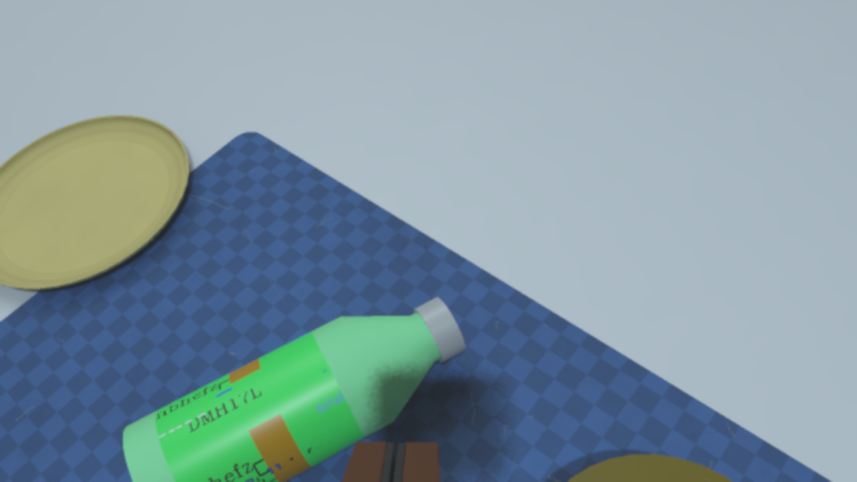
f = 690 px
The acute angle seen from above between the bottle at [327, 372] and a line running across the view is 28 degrees.
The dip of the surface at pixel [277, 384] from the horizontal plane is 3 degrees.
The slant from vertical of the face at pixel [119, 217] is 90 degrees.
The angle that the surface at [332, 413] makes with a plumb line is 40 degrees.
